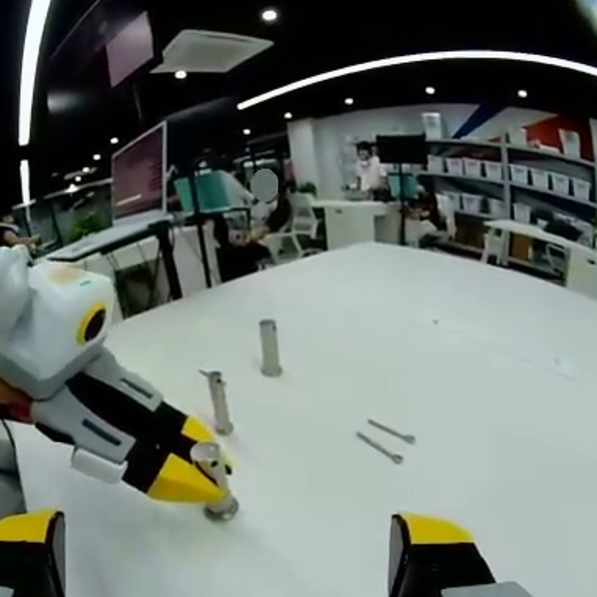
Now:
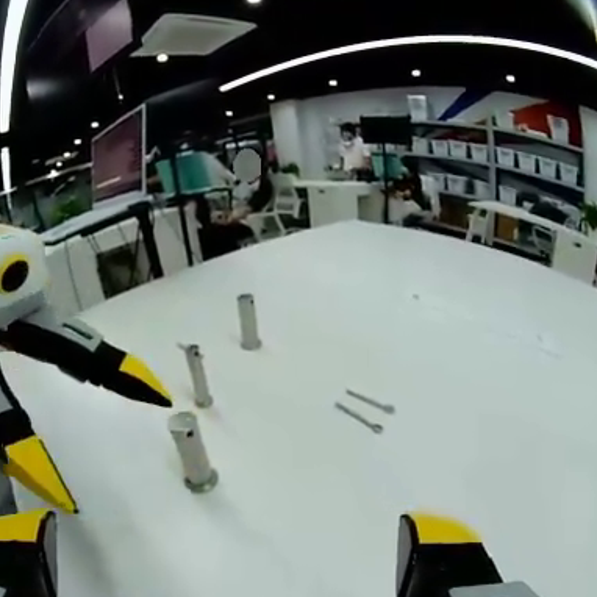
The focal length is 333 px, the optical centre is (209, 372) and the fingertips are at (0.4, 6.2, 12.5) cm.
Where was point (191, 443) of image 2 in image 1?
[214, 472]
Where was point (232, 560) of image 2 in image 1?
[250, 590]
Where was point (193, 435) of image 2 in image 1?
[216, 465]
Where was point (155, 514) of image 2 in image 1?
[174, 544]
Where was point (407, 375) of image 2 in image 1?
[427, 400]
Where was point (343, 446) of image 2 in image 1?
[362, 476]
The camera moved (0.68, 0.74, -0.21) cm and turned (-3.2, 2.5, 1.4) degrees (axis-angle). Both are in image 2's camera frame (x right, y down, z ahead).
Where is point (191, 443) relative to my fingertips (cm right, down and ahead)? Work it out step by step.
In image 1: (214, 472)
Lens distortion: small
Without the rotation = (214, 472) rotated by (3.2, -2.5, -1.4) degrees = (202, 452)
Disparity in x = 202 - 191 = 11 px
Pixels from centre = 202 - 209 = -7 px
Depth = (focal length × move right - pixels from centre × move ahead) / disparity = (333 × 0.68 - (-7) × (-0.21)) / 11 = (226.44 - 1.47) / 11 = 224.97 / 11 = 20.5 cm
Right of the camera = (x - centre x) × depth / focal length = (191 - 209) × 20.5 / 333 = -1.1 cm
Down from the camera = (y - centre y) × depth / focal length = (443 - 372) × 20.5 / 333 = 4.4 cm
From the fingertips = (right, down, depth) - fingertips = (-1.1, 4.4, 20.5) - (0.4, 6.2, 12.5) = (-1.5, -1.8, 8.0) cm
Between the fingers? no
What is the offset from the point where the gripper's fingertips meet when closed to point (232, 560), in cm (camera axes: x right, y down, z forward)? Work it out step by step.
In image 1: (250, 590)
Lens distortion: too large to triangulate
Depth by eye ≈ 18.4 cm
Right of the camera ≈ 1.4 cm
Down from the camera ≈ 11.7 cm
From the fingertips = (right, down, depth) - fingertips = (1.4, 11.7, 18.4) - (0.4, 6.2, 12.5) = (1.0, 5.5, 5.9) cm
Between the fingers? no
